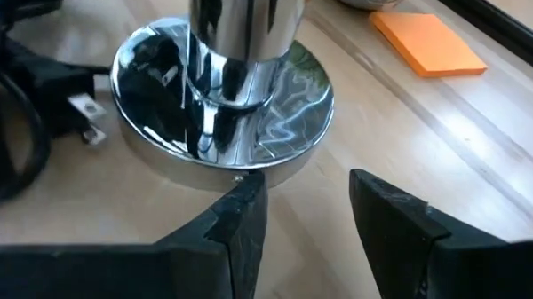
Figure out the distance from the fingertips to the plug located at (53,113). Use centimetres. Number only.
10.0
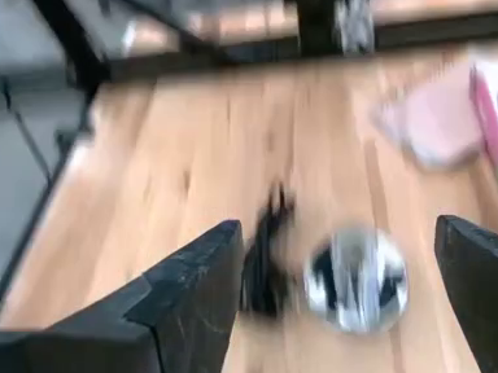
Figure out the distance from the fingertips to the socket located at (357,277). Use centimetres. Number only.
29.4
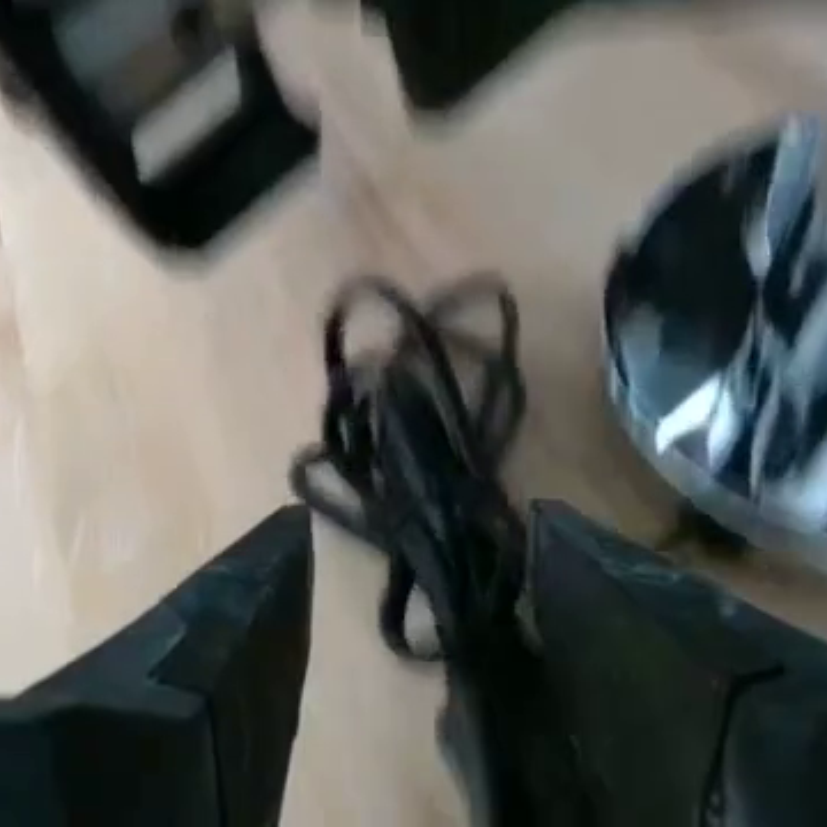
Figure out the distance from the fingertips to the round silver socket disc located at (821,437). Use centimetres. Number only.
7.3
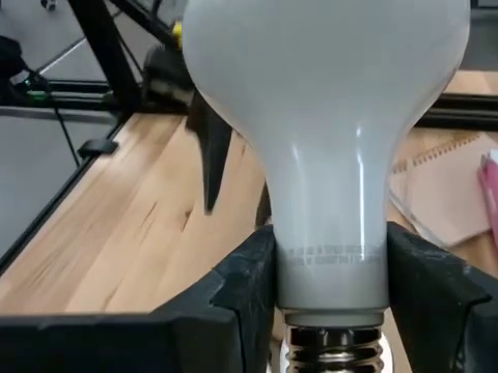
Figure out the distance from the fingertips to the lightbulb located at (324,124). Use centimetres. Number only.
4.1
